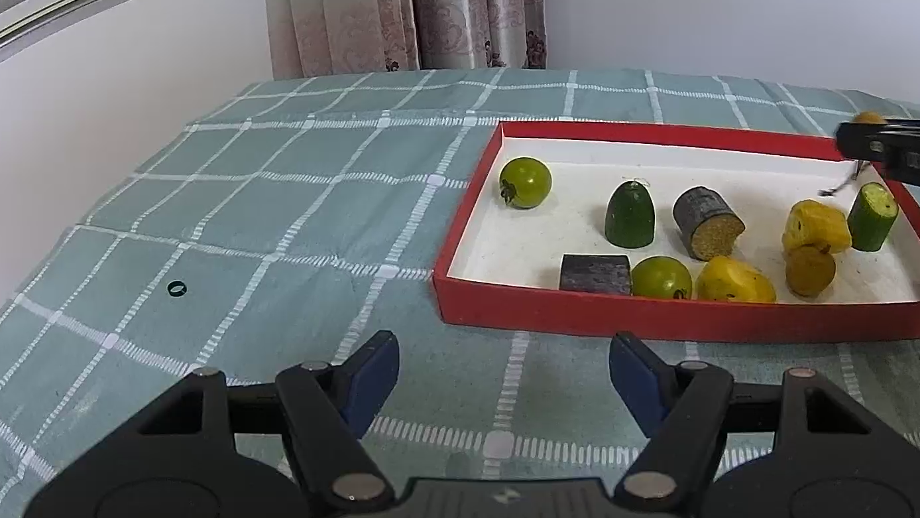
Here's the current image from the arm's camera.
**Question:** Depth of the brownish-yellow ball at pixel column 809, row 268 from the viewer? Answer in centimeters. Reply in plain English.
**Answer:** Relative to the camera, the brownish-yellow ball at pixel column 809, row 268 sits at a depth of 24.5 cm.

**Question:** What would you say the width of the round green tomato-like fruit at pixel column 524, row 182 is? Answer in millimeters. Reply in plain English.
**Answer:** The round green tomato-like fruit at pixel column 524, row 182 has a width of 35 mm.

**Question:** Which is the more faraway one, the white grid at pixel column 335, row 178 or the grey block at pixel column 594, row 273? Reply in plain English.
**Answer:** When the white grid at pixel column 335, row 178 and the grey block at pixel column 594, row 273 are compared by camera distance, the farther is the white grid.

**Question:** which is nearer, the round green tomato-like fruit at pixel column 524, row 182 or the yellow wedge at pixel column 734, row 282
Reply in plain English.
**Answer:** The round green tomato-like fruit at pixel column 524, row 182 and the yellow wedge at pixel column 734, row 282 differ in depth, and the closer of them is the yellow wedge.

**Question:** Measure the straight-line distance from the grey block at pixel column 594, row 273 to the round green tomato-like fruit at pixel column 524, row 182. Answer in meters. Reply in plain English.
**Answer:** The actual distance between the grey block at pixel column 594, row 273 and the round green tomato-like fruit at pixel column 524, row 182 is close to 0.109 m.

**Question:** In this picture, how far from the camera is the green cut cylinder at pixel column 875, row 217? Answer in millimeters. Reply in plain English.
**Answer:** The camera sees the green cut cylinder at pixel column 875, row 217 at a depth of 262 mm.

